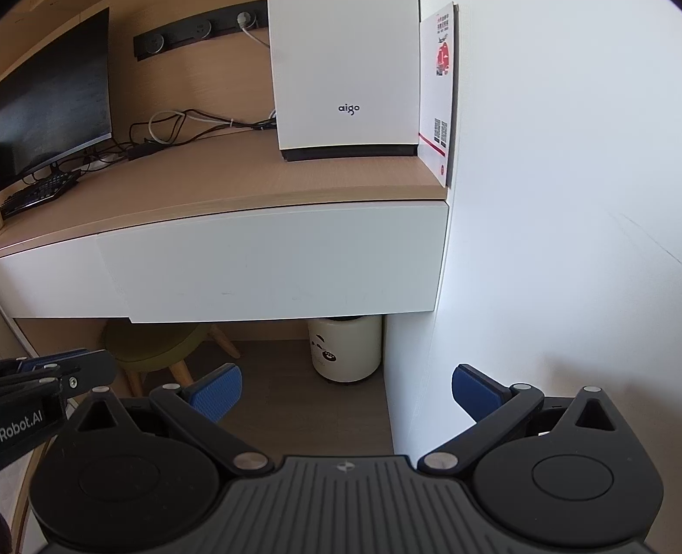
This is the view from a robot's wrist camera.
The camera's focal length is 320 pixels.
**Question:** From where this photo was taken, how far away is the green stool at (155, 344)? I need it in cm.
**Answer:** 73.1cm

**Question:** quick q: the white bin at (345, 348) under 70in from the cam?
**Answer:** yes

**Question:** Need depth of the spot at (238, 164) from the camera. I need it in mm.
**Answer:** 454mm

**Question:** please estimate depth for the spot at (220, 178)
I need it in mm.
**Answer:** 403mm

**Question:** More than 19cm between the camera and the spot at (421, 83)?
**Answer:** yes

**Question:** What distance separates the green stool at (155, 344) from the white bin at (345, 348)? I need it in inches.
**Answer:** 21.1in

